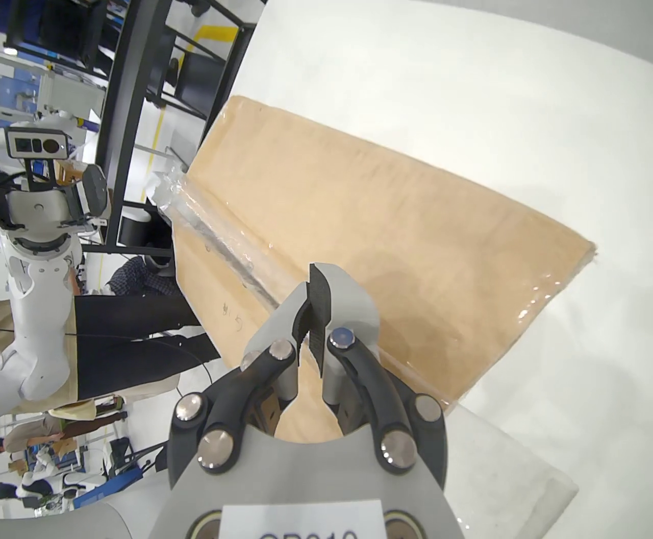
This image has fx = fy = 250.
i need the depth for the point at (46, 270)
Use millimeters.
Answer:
Its depth is about 340 mm.
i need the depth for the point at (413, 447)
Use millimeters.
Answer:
Its depth is about 56 mm.
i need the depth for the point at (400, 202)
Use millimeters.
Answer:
Its depth is about 133 mm.
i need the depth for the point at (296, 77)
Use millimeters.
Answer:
Its depth is about 387 mm.
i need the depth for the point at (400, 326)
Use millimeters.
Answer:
Its depth is about 123 mm.
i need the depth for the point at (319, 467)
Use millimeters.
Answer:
Its depth is about 54 mm.
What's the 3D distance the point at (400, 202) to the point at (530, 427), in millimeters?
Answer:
Estimated: 260 mm.
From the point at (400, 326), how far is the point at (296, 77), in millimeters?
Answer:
That's roughly 443 mm.
